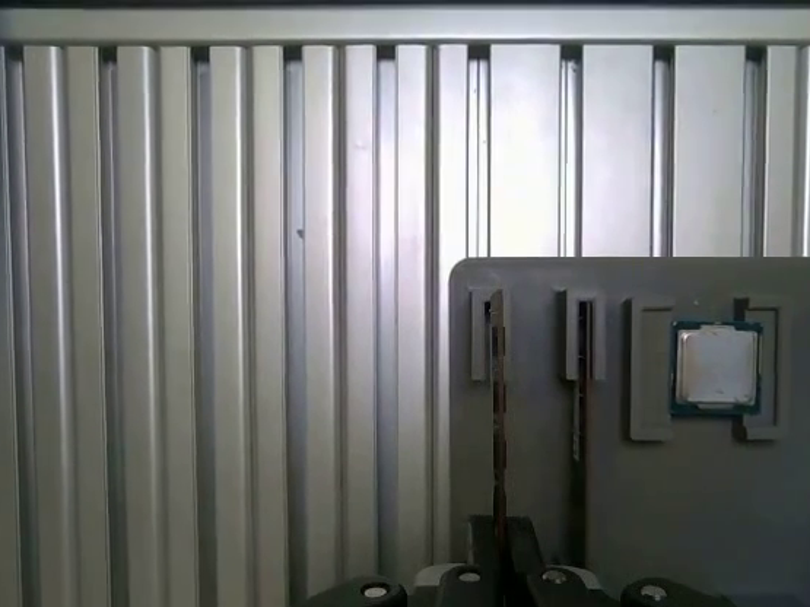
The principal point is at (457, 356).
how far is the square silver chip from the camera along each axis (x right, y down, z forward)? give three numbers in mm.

[103, -1, 228]

